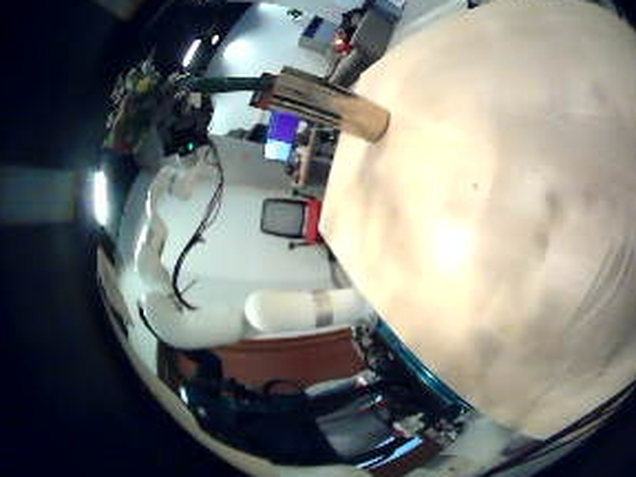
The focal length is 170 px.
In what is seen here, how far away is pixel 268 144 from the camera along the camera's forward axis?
185.5 centimetres

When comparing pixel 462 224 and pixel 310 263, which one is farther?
pixel 310 263

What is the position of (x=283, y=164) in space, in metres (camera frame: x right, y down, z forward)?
(-0.561, -1.047, 2.397)

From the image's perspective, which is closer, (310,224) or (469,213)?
(469,213)

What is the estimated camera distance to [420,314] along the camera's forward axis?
22.7cm

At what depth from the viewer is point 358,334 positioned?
0.484 metres

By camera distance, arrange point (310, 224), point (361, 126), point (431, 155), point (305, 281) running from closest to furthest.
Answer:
point (431, 155)
point (361, 126)
point (310, 224)
point (305, 281)

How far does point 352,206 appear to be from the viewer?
18.34 inches

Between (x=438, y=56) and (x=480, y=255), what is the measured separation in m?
0.420

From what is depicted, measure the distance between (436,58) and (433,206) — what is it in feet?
1.137

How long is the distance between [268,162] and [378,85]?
227.6cm

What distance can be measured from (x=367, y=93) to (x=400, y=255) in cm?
56.7

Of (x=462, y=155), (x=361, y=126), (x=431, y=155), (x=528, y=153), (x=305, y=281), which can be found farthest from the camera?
(x=305, y=281)

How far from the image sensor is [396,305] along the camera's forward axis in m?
0.284

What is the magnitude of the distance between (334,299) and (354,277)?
7.7cm

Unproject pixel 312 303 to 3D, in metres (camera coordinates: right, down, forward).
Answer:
(-0.020, 0.158, 0.416)

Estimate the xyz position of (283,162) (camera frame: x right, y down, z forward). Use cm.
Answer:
(-54.2, -103.7, 229.6)

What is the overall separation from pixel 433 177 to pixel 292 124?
6.475 feet

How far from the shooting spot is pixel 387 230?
0.312 meters

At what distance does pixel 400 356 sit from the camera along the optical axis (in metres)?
0.330

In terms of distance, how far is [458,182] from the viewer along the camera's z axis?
0.524 feet

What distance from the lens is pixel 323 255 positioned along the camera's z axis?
247.9cm

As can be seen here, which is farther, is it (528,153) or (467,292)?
(467,292)
